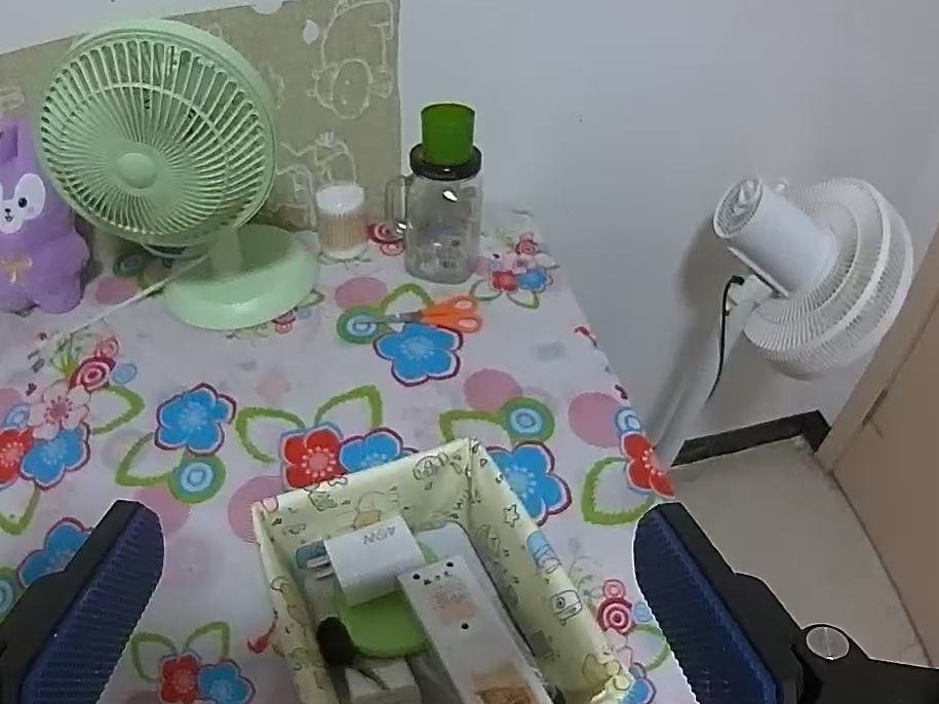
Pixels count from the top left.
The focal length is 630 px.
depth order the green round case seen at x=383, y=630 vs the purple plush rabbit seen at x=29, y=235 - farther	The purple plush rabbit
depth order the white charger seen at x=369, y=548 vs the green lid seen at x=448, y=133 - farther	The green lid
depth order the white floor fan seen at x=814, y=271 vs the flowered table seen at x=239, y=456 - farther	The white floor fan
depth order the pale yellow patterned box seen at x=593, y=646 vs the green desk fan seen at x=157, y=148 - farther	The green desk fan
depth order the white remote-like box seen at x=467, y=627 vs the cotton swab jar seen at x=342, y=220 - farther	The cotton swab jar
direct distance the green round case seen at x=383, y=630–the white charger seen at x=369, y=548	5.5 cm
